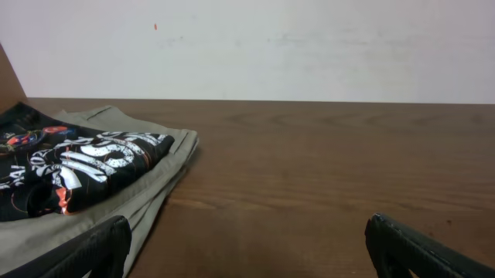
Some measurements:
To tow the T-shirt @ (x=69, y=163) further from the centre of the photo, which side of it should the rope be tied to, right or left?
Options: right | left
left
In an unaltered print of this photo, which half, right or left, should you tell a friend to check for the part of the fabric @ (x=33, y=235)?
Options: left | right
left
